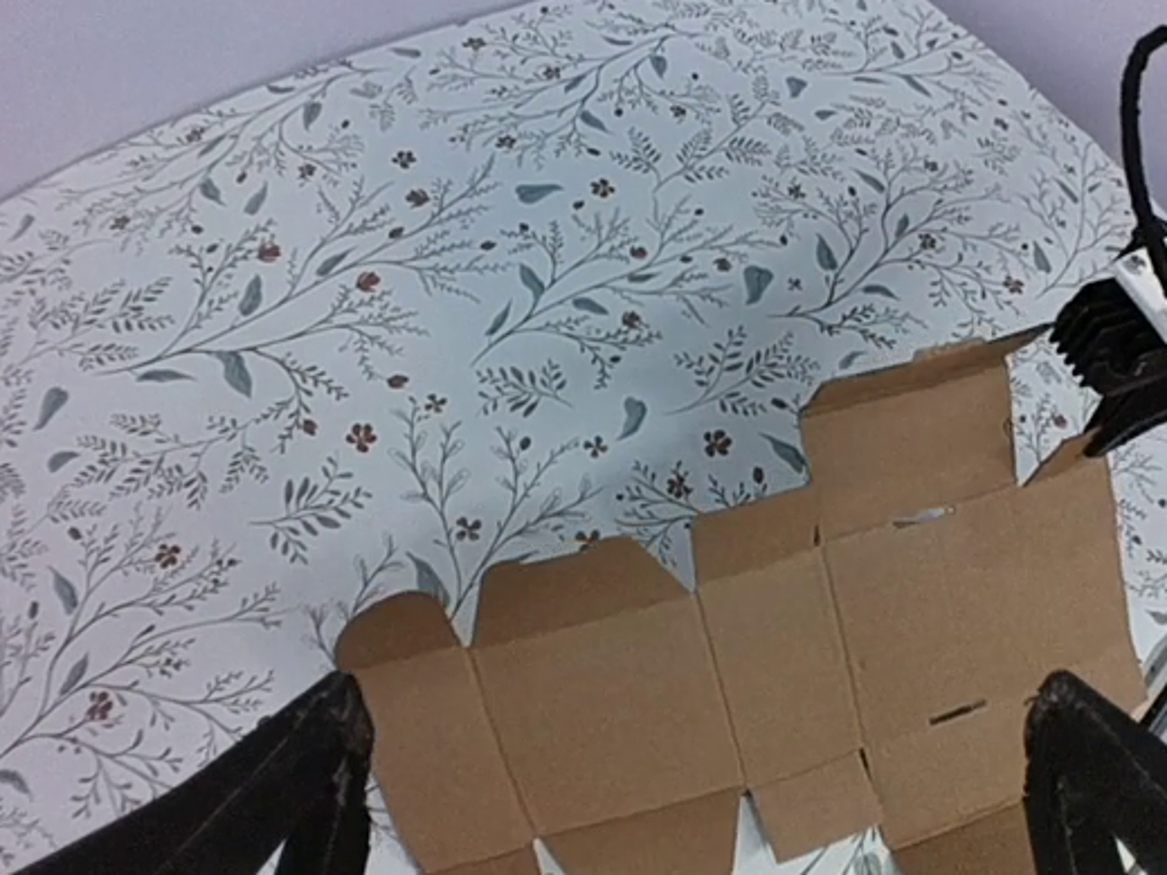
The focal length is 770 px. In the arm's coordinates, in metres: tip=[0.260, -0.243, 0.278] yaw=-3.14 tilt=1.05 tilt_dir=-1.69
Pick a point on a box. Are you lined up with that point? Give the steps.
Box: at (855, 655)
Spot straight below the gripper: (575, 773)
Gap right in the picture: about 0.117 m
Gap up in the picture: about 0.053 m
Picture right, in the arm's axes = (cos(yaw), sin(yaw)) = (cos(-3.14), sin(-3.14)) = (-1.000, -0.002)
Picture up, in the arm's axes = (-sin(yaw), cos(yaw)) = (0.002, -1.000)
Move = gap right * picture right + gap up * picture up = 0.117 * (-1.000, -0.002) + 0.053 * (0.002, -1.000) = (-0.117, -0.053) m
Target = tip + move = (0.260, -0.243) + (-0.117, -0.053) = (0.143, -0.296) m
Distance to move = sqrt((-0.117)^2 + (-0.053)^2) = 0.128 m
Lined up (within 0.02 m)? 0.128 >= 0.02, so no
